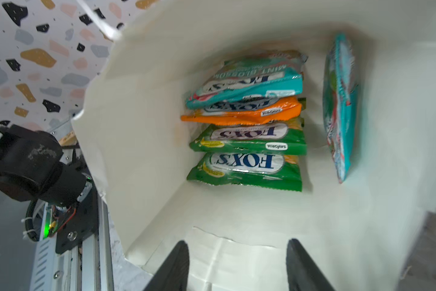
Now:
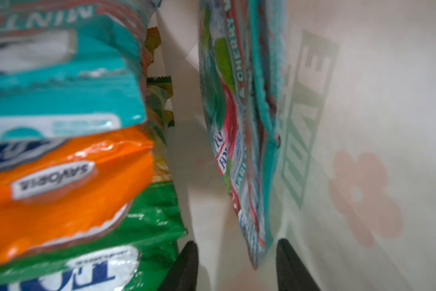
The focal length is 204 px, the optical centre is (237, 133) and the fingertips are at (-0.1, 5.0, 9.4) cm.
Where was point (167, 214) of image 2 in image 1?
[299, 138]
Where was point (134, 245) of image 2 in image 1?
[287, 143]
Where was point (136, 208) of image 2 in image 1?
[289, 134]
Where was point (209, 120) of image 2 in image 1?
[325, 115]
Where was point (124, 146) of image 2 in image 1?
[291, 104]
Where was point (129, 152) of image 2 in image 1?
[292, 106]
